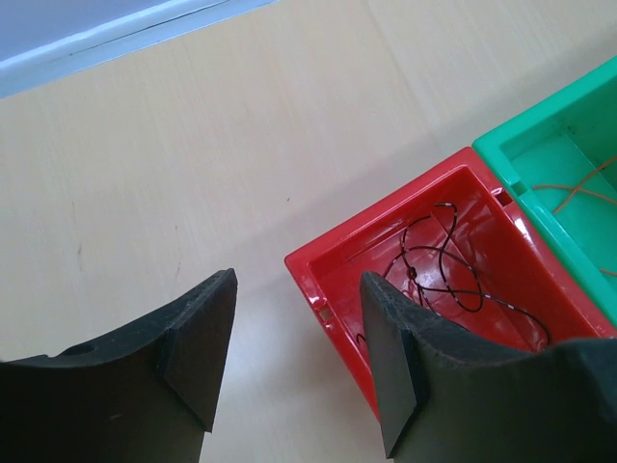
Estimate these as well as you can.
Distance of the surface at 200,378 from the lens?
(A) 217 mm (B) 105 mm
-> (B)
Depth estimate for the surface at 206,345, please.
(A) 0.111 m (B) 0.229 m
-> (A)
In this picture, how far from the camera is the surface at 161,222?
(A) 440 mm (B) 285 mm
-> (B)
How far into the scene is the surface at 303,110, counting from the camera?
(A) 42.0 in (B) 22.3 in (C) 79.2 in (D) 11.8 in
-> (D)
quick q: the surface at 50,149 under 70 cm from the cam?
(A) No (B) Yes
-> (B)
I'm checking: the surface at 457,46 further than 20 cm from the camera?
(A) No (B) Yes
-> (B)
